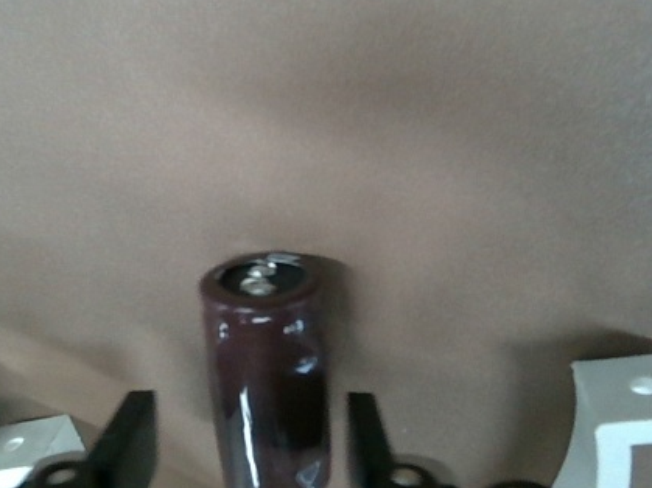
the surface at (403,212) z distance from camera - 15.0 cm
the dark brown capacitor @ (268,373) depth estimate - 13.7 cm
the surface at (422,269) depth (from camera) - 15.6 cm
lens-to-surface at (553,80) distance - 13.4 cm
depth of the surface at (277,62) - 13.8 cm
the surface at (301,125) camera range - 14.4 cm
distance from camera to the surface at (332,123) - 14.3 cm
